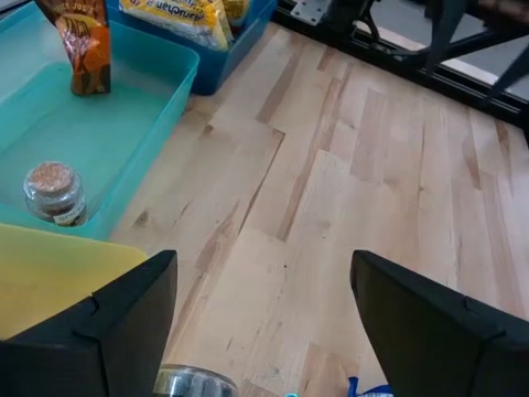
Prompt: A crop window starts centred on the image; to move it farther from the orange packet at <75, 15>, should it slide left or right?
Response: right

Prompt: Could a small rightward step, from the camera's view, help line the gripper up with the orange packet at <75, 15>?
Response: no

